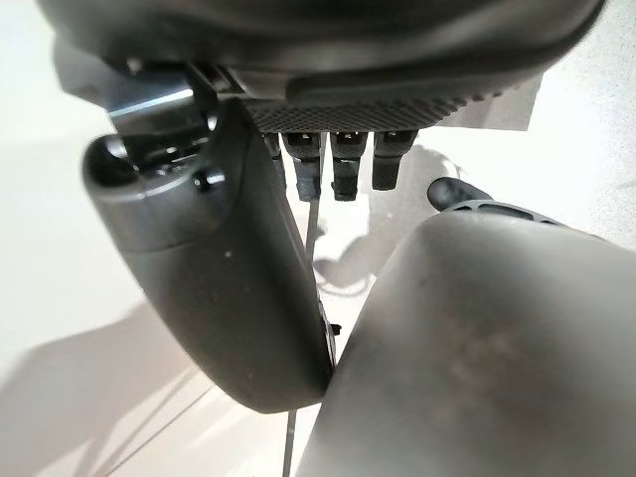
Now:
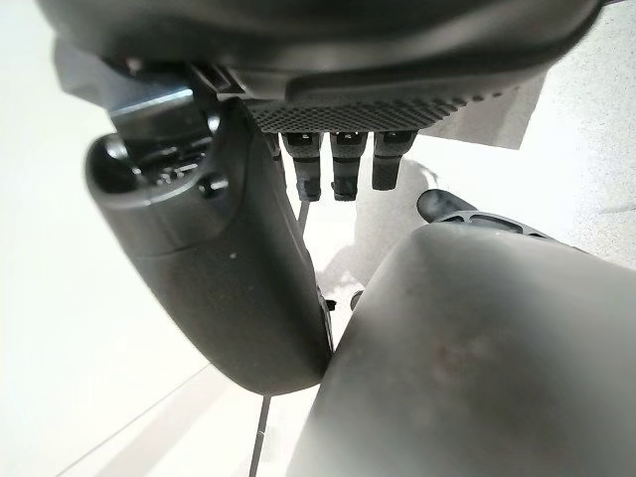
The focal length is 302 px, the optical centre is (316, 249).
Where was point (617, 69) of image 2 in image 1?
[623, 38]
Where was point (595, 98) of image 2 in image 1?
[603, 70]
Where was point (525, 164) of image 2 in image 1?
[535, 145]
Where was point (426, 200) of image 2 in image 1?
[436, 189]
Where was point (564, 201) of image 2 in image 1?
[580, 179]
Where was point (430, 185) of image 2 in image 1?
[438, 175]
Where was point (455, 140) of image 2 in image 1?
[460, 127]
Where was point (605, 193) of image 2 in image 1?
[622, 167]
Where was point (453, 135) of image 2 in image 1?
[457, 122]
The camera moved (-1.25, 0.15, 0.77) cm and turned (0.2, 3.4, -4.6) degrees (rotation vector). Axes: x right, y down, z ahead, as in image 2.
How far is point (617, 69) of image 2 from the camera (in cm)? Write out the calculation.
In image 1: (623, 38)
Lens distortion: too large to triangulate
Estimated depth ≈ 52.0 cm
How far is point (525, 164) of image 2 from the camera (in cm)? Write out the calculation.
In image 1: (535, 145)
Lens distortion: small
With the camera's turn undone = (535, 145) rotated by (-0.2, -3.4, 4.6) degrees = (516, 167)
Parallax in x = 516 - 525 = -9 px, too small to triangulate
Estimated depth ≈ 58.6 cm
